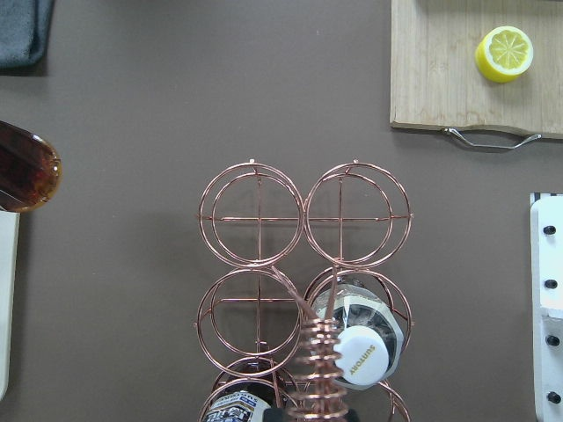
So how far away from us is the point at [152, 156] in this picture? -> 18 inches
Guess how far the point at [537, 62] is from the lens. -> 19 inches
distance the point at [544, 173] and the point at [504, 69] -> 5 inches
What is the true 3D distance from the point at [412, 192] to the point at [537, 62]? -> 9 inches
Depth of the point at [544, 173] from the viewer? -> 19 inches
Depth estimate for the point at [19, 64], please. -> 18 inches
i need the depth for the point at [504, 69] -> 18 inches
